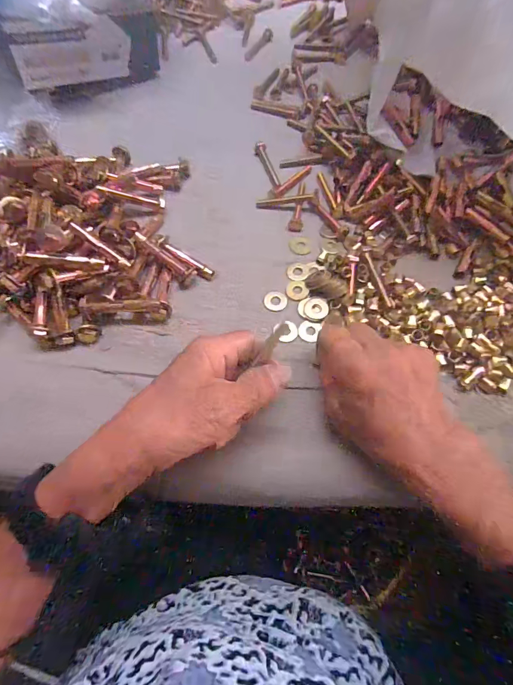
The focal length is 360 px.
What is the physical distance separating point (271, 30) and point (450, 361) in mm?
501

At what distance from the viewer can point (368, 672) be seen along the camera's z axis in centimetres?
26.3

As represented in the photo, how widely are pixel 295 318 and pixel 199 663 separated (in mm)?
241

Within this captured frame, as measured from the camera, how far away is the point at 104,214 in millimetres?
324

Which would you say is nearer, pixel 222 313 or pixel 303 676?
pixel 303 676

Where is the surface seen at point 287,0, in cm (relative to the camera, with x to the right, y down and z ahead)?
(4.6, -49.6, 51.8)

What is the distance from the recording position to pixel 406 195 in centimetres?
34.2

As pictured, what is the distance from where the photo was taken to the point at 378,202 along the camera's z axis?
0.342 metres

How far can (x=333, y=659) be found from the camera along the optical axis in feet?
0.841

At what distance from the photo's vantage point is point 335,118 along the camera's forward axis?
41.2 centimetres

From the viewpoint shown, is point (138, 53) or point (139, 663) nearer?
point (139, 663)

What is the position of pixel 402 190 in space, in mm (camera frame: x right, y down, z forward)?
(139, -146, 342)

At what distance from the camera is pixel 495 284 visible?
312 mm

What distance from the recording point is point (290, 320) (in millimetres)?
311

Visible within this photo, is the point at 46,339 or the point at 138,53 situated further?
the point at 138,53

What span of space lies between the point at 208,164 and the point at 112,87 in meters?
0.161

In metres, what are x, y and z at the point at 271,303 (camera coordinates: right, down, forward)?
(0.013, -0.034, 0.318)

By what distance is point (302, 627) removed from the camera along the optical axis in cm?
27.3

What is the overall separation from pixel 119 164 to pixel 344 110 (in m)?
0.264

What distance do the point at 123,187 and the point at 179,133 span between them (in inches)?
5.38

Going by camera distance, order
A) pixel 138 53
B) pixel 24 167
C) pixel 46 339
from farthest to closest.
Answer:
pixel 138 53, pixel 24 167, pixel 46 339

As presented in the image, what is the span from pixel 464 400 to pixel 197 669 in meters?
0.252

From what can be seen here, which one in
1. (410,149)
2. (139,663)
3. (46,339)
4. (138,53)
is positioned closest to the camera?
(139,663)
